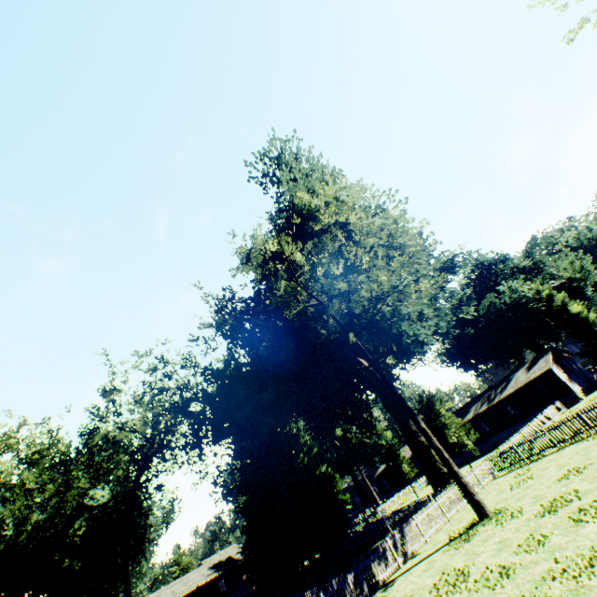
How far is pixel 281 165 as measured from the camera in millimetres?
30922

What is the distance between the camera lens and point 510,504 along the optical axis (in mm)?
14570

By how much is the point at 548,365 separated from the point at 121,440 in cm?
4851

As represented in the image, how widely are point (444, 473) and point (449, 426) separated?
19.7ft

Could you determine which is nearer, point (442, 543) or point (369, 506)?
point (442, 543)

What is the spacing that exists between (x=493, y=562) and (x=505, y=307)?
5062 cm

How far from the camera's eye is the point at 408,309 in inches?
859

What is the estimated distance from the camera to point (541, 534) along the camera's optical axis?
9.66m

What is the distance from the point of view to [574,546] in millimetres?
8141

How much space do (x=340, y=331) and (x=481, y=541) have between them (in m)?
13.0

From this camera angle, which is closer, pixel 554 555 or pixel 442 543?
pixel 554 555

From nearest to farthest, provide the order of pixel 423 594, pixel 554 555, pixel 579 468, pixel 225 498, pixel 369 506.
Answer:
pixel 554 555 < pixel 423 594 < pixel 579 468 < pixel 369 506 < pixel 225 498

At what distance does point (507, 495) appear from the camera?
53.1 ft

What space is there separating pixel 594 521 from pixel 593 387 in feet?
138

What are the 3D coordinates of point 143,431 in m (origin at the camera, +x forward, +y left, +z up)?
(28.83, 15.00, -12.84)

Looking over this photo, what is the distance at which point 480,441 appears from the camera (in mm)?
43969

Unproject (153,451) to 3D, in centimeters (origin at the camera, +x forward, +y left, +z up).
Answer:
(3278, 1593, -1675)

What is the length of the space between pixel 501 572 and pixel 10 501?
1547 inches

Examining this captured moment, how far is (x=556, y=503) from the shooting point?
11523 mm

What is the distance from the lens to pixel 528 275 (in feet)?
205

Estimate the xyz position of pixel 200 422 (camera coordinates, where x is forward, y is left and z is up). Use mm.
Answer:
(22375, 7377, -9265)

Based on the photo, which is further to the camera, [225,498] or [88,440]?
[225,498]

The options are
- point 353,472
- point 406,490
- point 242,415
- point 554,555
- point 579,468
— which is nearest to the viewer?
point 554,555
